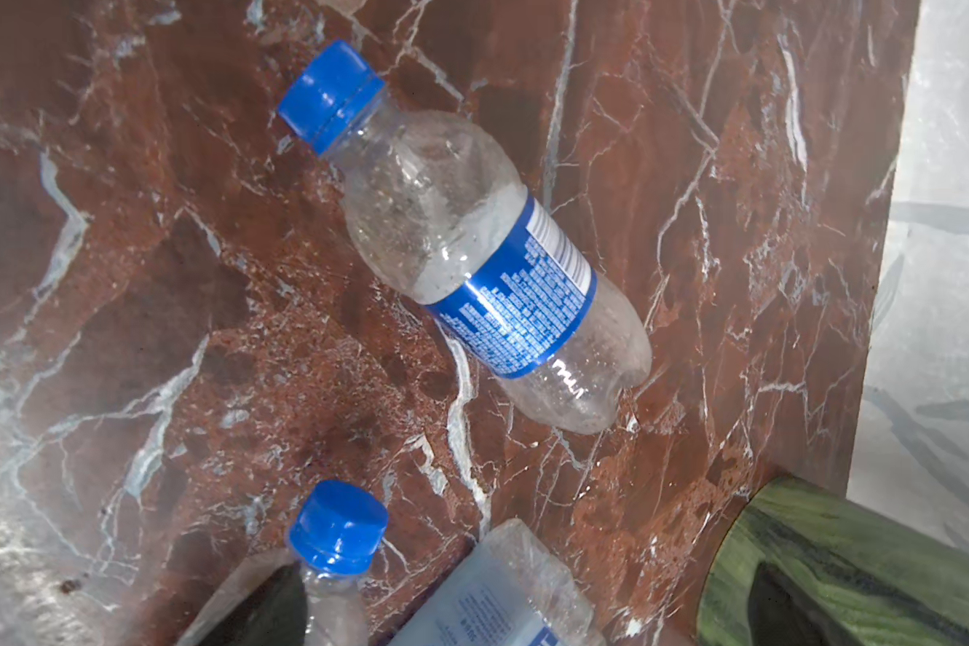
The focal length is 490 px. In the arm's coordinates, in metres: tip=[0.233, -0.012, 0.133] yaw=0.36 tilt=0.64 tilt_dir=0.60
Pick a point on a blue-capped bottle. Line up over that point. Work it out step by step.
Blue-capped bottle: pixel (456, 237)
Where the gripper would land: (326, 361)
Gap right in the picture ≈ 0.030 m
Gap up in the picture ≈ 0.049 m
Picture right, in the arm's axes = (cos(yaw), sin(yaw)) = (cos(0.36), sin(0.36)) = (0.936, 0.352)
Picture up, in the arm's axes = (-sin(yaw), cos(yaw)) = (-0.352, 0.936)
Move = gap right × picture right + gap up × picture up = 0.030 × (0.936, 0.352) + 0.049 × (-0.352, 0.936) = (0.011, 0.056) m
New position = tip + move = (0.233, -0.012) + (0.011, 0.056) = (0.244, 0.044) m
Distance to move = √(0.011² + 0.056²) = 0.057 m
Lined up before moving (within 0.02 m)? 0.057 ≥ 0.02, so no
